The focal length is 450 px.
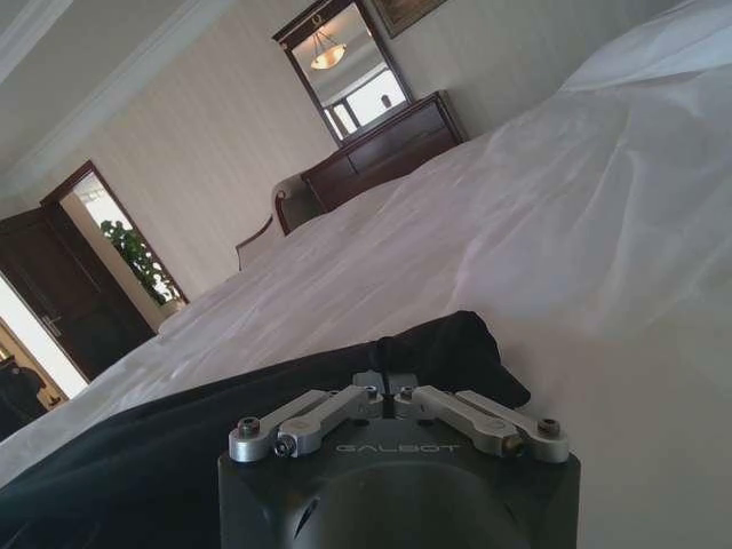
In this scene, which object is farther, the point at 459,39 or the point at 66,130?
the point at 66,130

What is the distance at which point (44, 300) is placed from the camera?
4382 mm

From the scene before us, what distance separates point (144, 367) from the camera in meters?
0.84

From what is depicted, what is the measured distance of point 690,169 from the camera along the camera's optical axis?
1.105 ft

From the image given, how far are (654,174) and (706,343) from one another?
8.64 inches

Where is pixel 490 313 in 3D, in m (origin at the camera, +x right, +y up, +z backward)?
(0.093, -0.025, -0.324)

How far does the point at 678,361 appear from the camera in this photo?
193 mm

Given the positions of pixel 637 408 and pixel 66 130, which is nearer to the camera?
pixel 637 408

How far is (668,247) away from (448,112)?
2904mm

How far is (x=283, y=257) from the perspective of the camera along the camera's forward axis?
4.078 ft

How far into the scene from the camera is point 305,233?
1496 mm

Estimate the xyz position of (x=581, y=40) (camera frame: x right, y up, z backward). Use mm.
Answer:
(1463, 1589, -2935)

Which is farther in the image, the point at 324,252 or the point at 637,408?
the point at 324,252

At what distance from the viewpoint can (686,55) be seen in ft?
2.14

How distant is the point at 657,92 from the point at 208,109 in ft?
12.40

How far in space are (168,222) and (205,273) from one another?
1.996ft

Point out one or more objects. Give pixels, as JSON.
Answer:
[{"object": "black clothes", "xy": [230, 399]}]

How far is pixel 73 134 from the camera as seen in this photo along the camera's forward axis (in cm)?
418.3
